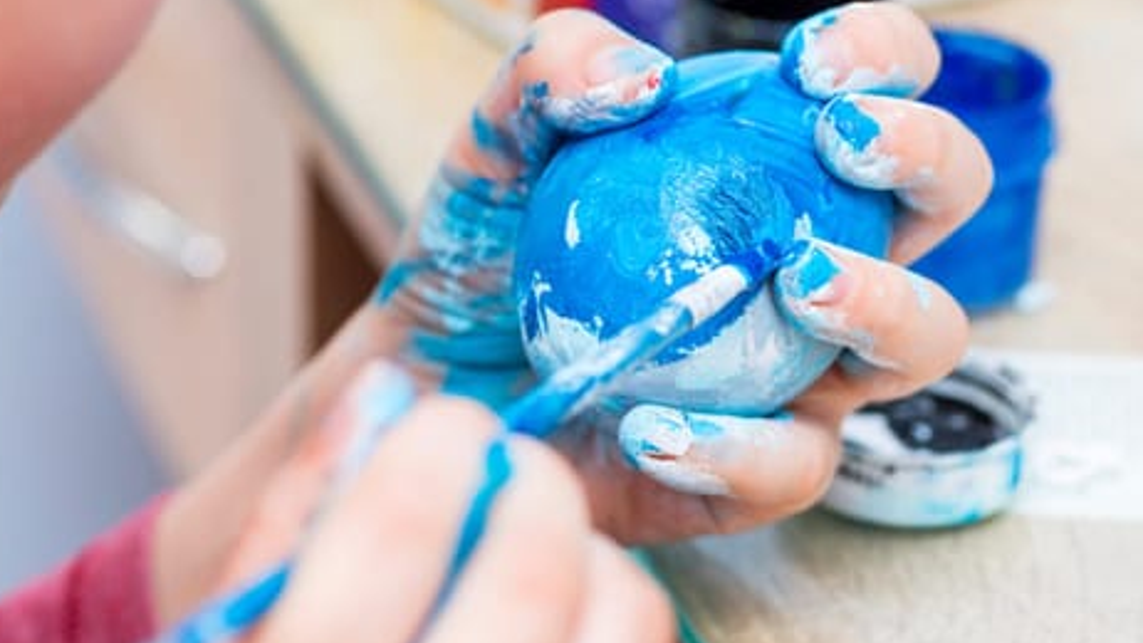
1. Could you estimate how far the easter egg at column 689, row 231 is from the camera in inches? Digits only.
16.7
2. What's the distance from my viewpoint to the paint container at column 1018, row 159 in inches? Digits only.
20.5
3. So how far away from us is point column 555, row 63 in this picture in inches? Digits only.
17.8
